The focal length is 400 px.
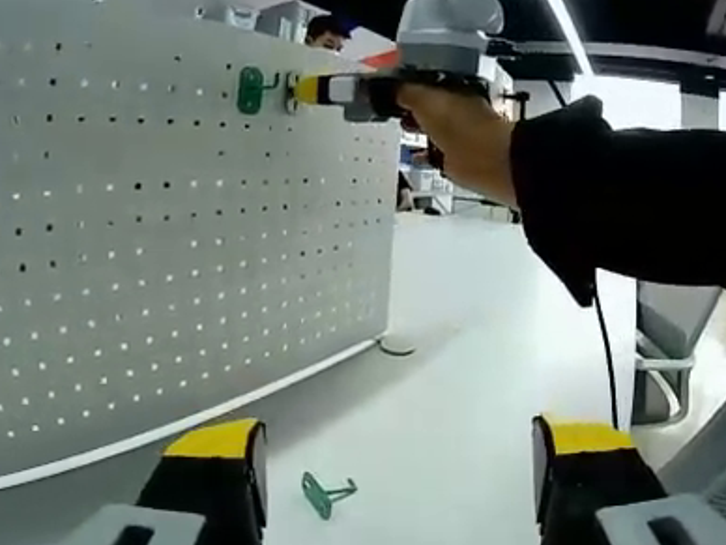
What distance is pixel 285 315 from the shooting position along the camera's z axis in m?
0.425

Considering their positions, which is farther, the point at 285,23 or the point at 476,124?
the point at 285,23

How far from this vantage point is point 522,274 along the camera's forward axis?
3.205 feet

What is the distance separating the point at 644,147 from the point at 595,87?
18.985 feet

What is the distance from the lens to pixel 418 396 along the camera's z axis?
1.438ft

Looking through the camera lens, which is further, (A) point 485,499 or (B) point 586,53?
(B) point 586,53

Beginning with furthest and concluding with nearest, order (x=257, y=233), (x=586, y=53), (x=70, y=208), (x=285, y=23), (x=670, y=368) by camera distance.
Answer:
(x=586, y=53) → (x=285, y=23) → (x=670, y=368) → (x=257, y=233) → (x=70, y=208)

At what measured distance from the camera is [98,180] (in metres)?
0.241

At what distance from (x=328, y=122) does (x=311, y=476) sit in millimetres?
343

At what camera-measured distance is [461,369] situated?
501mm

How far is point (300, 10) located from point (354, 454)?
3140 millimetres

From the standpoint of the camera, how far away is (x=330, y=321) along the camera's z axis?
0.486m

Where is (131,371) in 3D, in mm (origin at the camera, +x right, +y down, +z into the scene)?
(-200, 89, 294)

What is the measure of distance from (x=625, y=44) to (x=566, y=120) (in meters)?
5.188

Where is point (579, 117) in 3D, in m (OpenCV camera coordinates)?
(0.141, -0.100, 0.218)

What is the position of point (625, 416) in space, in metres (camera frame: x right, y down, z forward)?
(0.298, 0.176, 0.365)

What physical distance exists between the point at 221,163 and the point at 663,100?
598.9 centimetres

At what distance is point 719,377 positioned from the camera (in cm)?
163.2

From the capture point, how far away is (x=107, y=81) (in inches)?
8.75

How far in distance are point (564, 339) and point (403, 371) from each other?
0.944 ft

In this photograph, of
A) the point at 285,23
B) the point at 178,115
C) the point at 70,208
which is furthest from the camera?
the point at 285,23

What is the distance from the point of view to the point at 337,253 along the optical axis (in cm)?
46.8

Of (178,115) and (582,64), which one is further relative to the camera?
(582,64)
